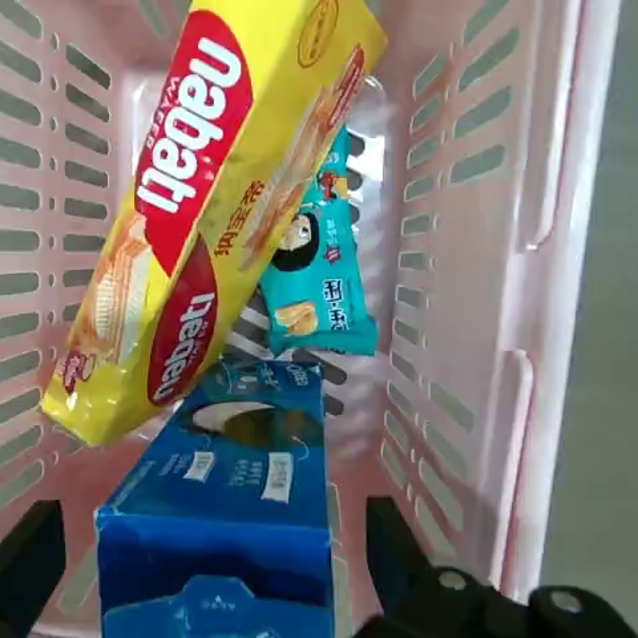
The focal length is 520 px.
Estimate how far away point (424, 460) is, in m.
0.210
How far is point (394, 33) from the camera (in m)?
0.236
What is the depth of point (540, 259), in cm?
13.8
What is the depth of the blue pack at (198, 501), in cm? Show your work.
True size ≈ 5.9 cm
Opposite edges: (102, 505), (328, 497)
Size in the image = √((328 − 102)² + (505 − 497)²) = 226 px
Depth = focal length × true size / size in the image = 520 × 5.9 / 226 = 13.6 cm
